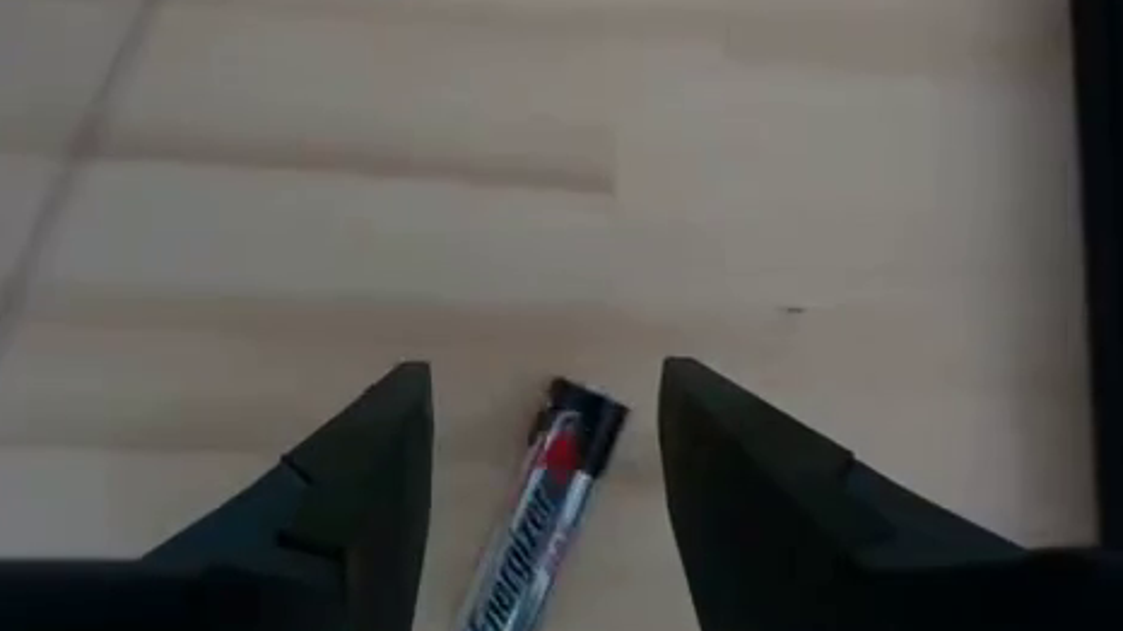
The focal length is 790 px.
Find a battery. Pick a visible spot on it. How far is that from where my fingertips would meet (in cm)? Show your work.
Where the fingertips would meet: at (532, 386), depth ≈ 10.9 cm
Battery: at (577, 429), depth ≈ 13.4 cm
Forward = object depth - fingertip depth = 13.4 - 10.9 = 2.5 cm
Right of the fingertips ≈ 1.0 cm
Down from the fingertips ≈ 1.2 cm
Distance = √(forward² + right² + down²) = √(2.5² + 1.0² + 1.2²) = 2.9 cm
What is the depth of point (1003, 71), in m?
0.149
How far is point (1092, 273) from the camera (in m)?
0.146
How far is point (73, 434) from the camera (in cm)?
13.4
